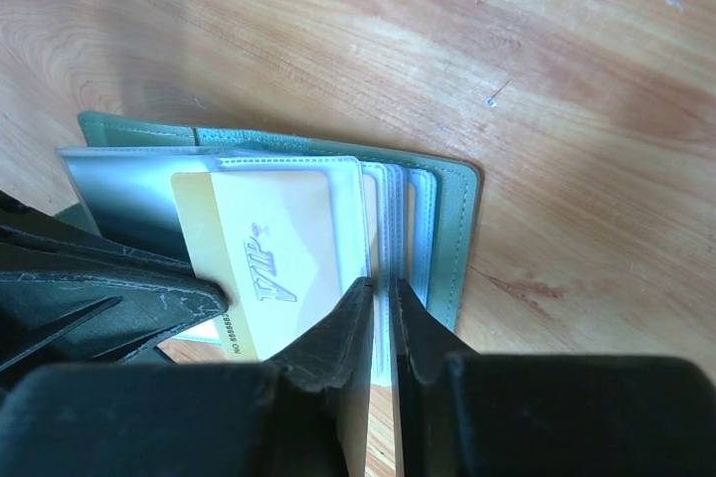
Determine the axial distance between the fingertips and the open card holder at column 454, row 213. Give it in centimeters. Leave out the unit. 1.0
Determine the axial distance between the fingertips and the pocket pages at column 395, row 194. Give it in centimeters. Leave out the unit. 1.4
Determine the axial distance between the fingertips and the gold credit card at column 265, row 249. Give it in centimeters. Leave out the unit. 1.1
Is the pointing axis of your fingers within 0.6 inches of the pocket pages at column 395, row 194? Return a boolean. false
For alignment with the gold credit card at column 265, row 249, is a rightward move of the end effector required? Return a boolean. false
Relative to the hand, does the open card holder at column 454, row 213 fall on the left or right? right
